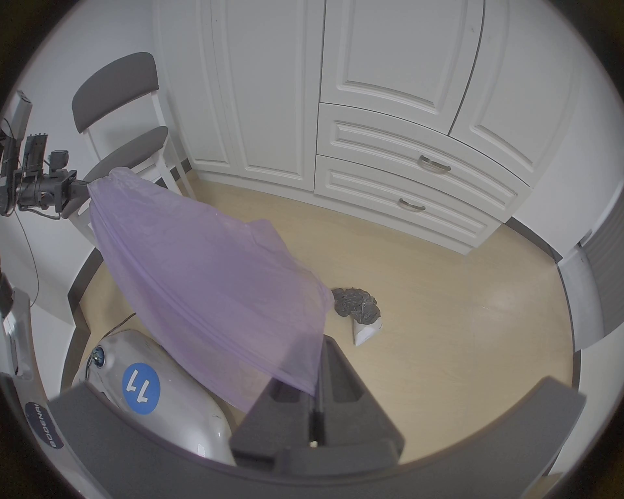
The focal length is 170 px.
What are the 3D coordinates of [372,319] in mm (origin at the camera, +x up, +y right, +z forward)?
(-189, 168, 422)

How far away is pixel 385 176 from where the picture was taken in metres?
0.54

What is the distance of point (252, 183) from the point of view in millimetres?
805

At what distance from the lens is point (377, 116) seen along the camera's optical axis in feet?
1.28

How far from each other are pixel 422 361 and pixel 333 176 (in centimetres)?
72.3

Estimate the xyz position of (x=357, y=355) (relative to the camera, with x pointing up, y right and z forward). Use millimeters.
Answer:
(-308, 134, 435)

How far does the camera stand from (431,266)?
0.61m

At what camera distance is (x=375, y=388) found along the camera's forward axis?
378 millimetres

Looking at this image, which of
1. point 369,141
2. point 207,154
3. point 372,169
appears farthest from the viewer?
point 207,154

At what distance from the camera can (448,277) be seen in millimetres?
586

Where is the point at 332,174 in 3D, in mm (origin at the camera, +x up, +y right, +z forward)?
(291, 82, 612)

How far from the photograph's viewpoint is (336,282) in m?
0.57

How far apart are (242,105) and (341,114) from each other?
37.4 centimetres

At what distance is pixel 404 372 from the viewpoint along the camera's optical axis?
15.66 inches

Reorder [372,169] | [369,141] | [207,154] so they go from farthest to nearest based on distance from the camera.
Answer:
[207,154]
[372,169]
[369,141]

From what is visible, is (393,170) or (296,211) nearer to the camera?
(393,170)

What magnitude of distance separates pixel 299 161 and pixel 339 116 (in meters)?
0.23

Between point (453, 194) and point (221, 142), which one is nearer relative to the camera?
point (453, 194)

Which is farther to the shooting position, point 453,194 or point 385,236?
point 385,236

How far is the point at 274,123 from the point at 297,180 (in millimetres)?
252

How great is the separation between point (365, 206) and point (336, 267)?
290 mm

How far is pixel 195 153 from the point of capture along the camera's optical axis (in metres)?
0.73

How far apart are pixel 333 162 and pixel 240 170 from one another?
18.61 inches
